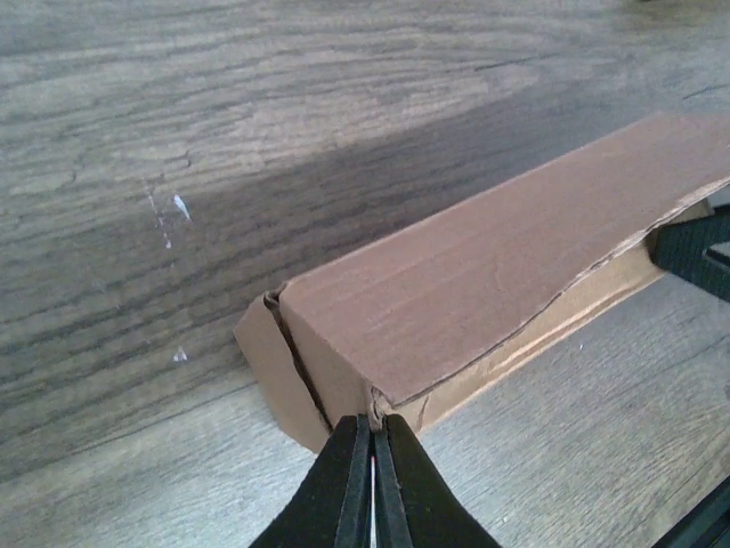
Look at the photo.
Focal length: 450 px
<question>Say how far pixel (690, 330) is from pixel (95, 176).
(a) 55.0 centimeters
(b) 36.0 centimeters</question>
<answer>(b)</answer>
<question>Compute the depth of pixel (106, 436) in camera coordinates.
(a) 10.3 centimeters
(b) 6.3 centimeters
(c) 16.9 centimeters
(d) 3.8 centimeters</question>
<answer>(c)</answer>
<question>is the camera less than 10 centimeters away from pixel (690, 330)
(a) No
(b) Yes</question>
<answer>(a)</answer>
<question>Report the point-to-point distance between pixel (642, 227) and pixel (496, 440).
(a) 9.3 centimeters
(b) 21.6 centimeters
(c) 32.9 centimeters
(d) 14.2 centimeters</question>
<answer>(d)</answer>
<question>what is distance of pixel (95, 176) to the camera
(a) 18.3 centimeters
(b) 34.3 centimeters</question>
<answer>(a)</answer>
<question>Is pixel (642, 227) nearer the camera than pixel (472, 78), or is it the reverse?
(a) pixel (642, 227)
(b) pixel (472, 78)</question>
<answer>(a)</answer>
<question>Does the camera see pixel (496, 440) from a shorter distance than pixel (445, 352)?
(a) No
(b) Yes</question>
<answer>(a)</answer>
<question>how far between pixel (472, 78) and pixel (445, 352)
(a) 47.5 centimeters
(b) 32.3 centimeters
(c) 21.9 centimeters</question>
<answer>(c)</answer>
